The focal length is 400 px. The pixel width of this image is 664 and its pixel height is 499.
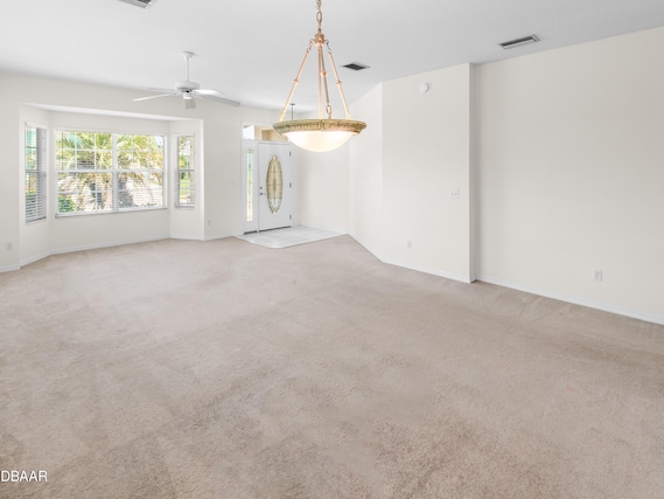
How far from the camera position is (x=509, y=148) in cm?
472

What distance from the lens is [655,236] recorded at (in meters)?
3.76

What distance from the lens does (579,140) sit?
416 centimetres

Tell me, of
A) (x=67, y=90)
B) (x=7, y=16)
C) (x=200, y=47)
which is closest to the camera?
(x=7, y=16)

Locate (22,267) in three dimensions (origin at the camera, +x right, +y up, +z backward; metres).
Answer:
(-4.46, -0.25, -5.71)

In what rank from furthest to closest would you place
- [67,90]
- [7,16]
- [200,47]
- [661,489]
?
[67,90]
[200,47]
[7,16]
[661,489]

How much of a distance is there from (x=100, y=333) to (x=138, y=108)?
15.0ft

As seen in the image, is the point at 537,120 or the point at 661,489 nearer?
the point at 661,489

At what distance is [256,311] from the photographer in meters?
4.03

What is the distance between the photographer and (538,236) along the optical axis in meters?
4.59

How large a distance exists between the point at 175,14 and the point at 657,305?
5.04 metres

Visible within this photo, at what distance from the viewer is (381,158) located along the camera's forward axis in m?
6.04

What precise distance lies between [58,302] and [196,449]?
10.5 ft

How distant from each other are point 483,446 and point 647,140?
3387 millimetres

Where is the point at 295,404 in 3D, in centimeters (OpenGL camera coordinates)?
(-22, -94, -242)

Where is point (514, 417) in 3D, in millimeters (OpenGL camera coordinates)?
(1039, -960, -2299)

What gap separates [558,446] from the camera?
205 cm

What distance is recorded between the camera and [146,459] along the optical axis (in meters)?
1.93

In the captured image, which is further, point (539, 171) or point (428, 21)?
point (539, 171)

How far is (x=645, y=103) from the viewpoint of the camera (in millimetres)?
3718

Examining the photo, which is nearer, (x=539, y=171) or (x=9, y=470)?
(x=9, y=470)

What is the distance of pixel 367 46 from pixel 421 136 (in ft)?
5.34

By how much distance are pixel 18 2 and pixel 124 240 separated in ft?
15.8
